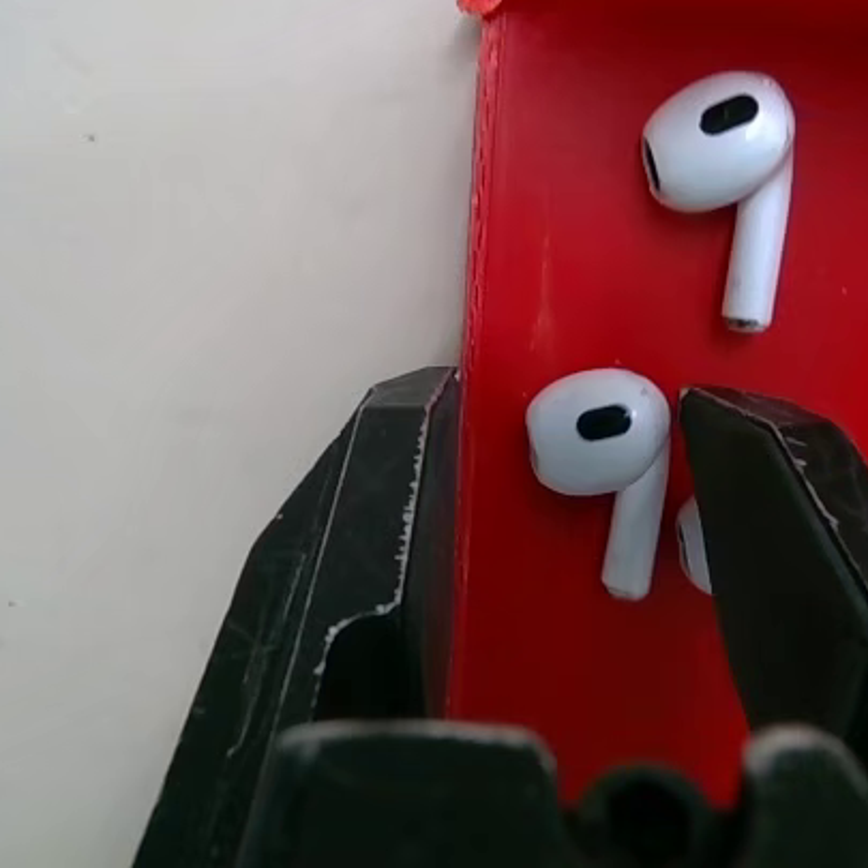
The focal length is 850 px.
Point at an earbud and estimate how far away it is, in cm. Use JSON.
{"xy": [721, 140], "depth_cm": 9.5}
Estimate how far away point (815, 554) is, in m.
0.069
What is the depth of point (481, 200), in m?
0.105
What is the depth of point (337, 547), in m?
0.066
